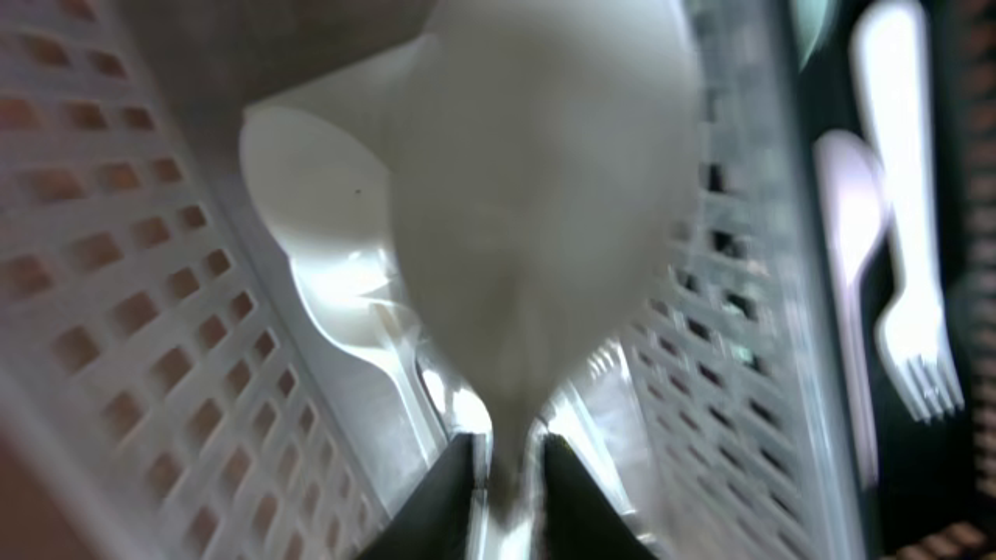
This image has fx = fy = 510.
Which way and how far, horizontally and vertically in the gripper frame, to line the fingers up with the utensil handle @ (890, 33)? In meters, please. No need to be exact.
right 0.13 m / up 0.07 m
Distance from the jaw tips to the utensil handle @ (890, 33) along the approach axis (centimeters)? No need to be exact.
about 12 cm
